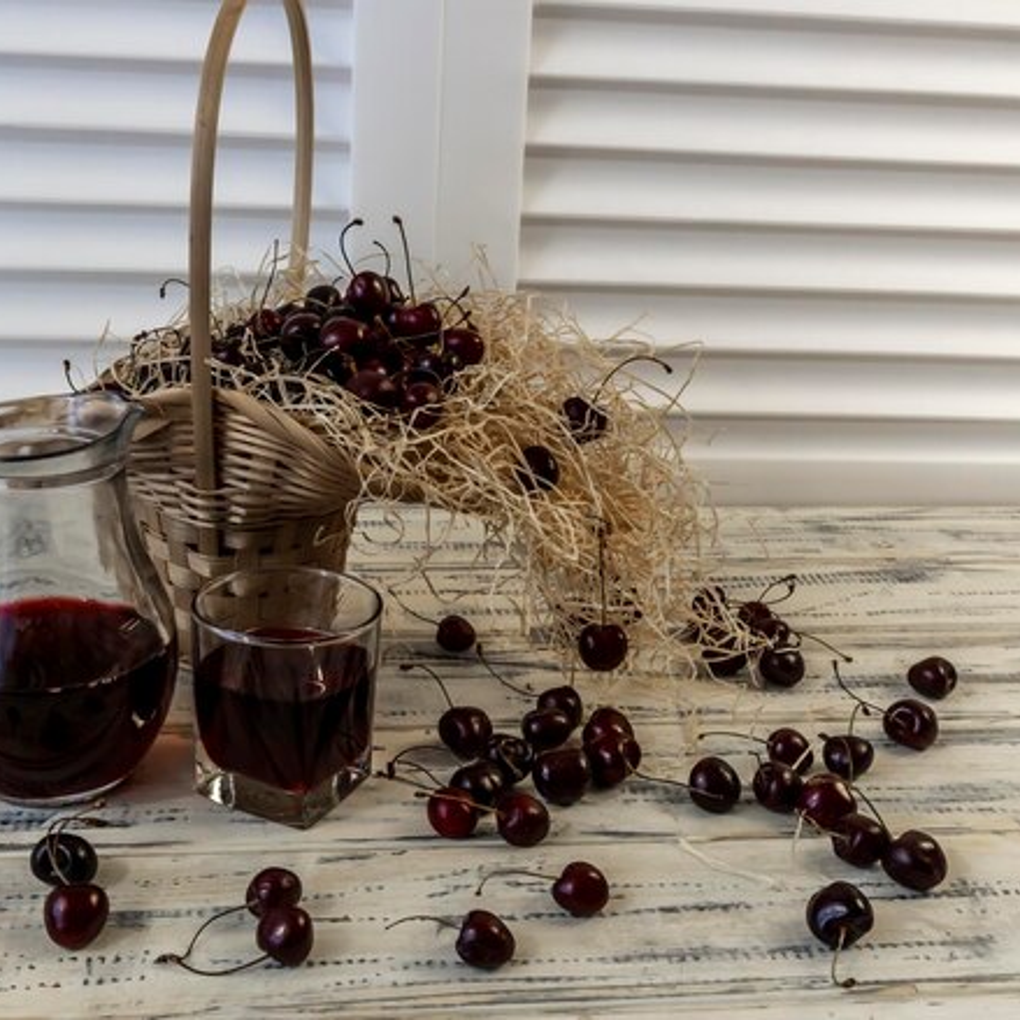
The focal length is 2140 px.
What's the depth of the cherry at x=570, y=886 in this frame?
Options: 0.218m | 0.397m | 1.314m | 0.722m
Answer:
0.722m
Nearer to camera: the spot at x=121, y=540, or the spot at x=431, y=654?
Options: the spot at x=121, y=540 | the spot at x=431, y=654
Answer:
the spot at x=121, y=540
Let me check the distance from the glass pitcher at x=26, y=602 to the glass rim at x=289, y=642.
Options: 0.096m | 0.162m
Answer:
0.096m
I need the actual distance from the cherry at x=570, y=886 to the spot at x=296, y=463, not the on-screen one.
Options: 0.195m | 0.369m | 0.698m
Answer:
0.195m
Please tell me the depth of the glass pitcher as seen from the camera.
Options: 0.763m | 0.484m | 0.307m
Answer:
0.763m
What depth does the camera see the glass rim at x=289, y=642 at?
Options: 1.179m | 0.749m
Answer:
0.749m
